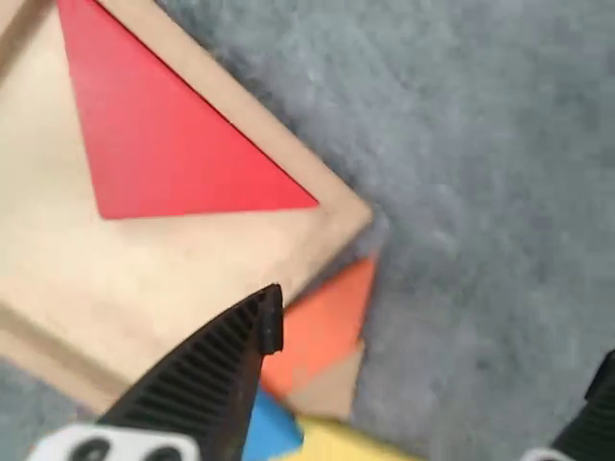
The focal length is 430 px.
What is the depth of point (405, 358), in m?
0.171
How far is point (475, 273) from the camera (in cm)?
16.1
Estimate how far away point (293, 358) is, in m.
0.157
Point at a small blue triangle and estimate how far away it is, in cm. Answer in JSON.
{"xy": [274, 434], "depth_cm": 15.8}
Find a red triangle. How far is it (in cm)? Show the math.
Position in the image: (165, 156)
Endpoints: (97, 202), (195, 93)
Apparent span = √((195 − 97)² + (202 − 93)²) = 147 px
True span ≈ 4.5 cm
Depth = focal length × true span ÷ apparent span = 430 × 4.5 ÷ 147 = 13.2 cm
